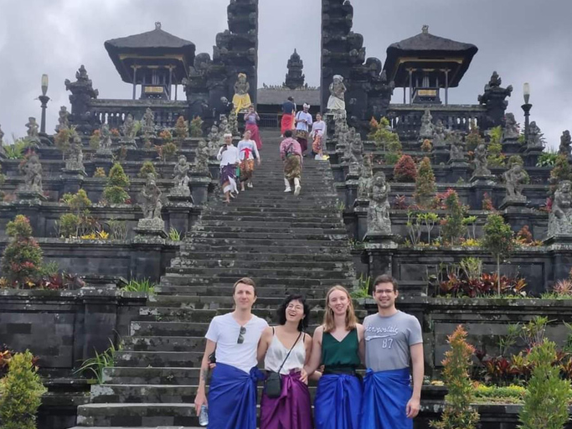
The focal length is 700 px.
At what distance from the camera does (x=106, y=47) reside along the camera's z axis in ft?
112

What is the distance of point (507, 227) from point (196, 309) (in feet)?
17.0

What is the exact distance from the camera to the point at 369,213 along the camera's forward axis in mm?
12315

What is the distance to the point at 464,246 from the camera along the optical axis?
12.5 metres

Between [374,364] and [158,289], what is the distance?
594 centimetres

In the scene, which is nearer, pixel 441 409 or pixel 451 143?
pixel 441 409

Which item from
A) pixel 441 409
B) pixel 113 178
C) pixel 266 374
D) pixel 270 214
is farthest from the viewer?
pixel 113 178

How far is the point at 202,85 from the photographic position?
95.8ft

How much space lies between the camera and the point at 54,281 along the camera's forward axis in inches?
460

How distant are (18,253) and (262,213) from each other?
4.74 meters

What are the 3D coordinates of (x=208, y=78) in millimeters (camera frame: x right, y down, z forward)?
(-3216, -5679, 29260)

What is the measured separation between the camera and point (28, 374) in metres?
7.78

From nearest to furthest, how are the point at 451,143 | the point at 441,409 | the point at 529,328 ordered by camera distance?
the point at 441,409 → the point at 529,328 → the point at 451,143

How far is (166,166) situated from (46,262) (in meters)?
7.32

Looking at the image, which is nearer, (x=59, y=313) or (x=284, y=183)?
(x=59, y=313)

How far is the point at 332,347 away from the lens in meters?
5.35

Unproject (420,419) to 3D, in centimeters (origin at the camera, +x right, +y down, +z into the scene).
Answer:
(150, 228, 780)

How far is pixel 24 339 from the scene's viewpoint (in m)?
10.4

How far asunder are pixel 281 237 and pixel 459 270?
3194 mm

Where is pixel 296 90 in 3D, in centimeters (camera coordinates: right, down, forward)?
(62, -706, 4009)

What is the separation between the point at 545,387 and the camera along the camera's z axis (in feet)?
21.4

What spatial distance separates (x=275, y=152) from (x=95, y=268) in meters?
8.92

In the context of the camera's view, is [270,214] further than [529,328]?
Yes
